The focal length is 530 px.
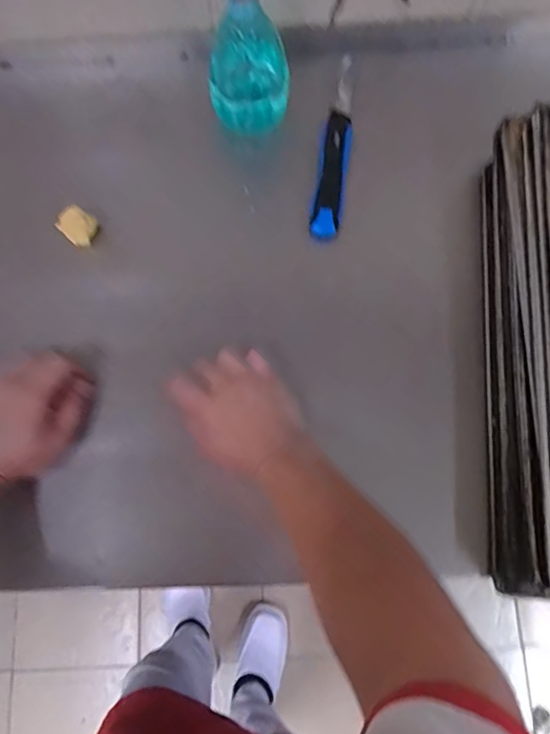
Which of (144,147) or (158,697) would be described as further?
(144,147)

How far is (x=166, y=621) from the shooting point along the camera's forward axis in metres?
1.253

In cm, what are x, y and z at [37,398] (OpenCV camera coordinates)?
(-22.8, 3.1, 51.1)

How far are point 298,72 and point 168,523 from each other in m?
0.519

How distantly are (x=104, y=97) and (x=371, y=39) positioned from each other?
329mm

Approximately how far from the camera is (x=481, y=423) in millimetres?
529

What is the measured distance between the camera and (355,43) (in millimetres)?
645

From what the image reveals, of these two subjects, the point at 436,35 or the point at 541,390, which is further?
the point at 436,35

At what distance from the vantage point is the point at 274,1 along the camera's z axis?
0.547 metres

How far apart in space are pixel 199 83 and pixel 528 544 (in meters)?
0.672

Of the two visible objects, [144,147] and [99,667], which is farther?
[99,667]

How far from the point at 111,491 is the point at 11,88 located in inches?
19.66

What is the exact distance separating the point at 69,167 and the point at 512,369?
605mm

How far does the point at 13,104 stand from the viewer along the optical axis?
2.159 feet

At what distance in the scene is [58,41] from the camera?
65.0 cm

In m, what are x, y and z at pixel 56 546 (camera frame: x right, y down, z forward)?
(-0.209, 0.172, 0.498)

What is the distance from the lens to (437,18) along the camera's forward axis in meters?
0.647

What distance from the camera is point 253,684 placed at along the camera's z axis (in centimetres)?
109.6

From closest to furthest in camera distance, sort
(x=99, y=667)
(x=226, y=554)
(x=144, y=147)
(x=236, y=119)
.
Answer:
(x=226, y=554) < (x=236, y=119) < (x=144, y=147) < (x=99, y=667)

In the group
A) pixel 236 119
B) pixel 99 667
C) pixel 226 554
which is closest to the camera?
pixel 226 554

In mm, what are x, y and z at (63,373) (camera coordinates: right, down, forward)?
(-207, 8, 520)

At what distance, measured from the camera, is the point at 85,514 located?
50.9 centimetres

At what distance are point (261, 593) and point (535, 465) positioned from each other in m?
0.936
